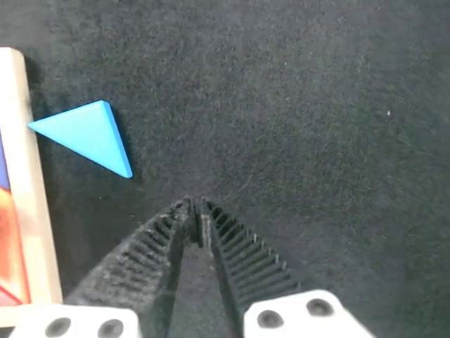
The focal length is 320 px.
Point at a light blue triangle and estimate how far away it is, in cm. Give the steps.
Location: (88, 134)
Opposite edges: (78, 154), (105, 101)
Size in the image = √((105 − 78)² + (154 − 101)²) = 59 px
Real size ≈ 2.5 cm
Distance = focal length × real size / size in the image = 320 × 2.5 / 59 = 13.6 cm
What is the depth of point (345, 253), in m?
0.147
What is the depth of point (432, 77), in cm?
13.9
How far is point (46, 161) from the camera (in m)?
0.144
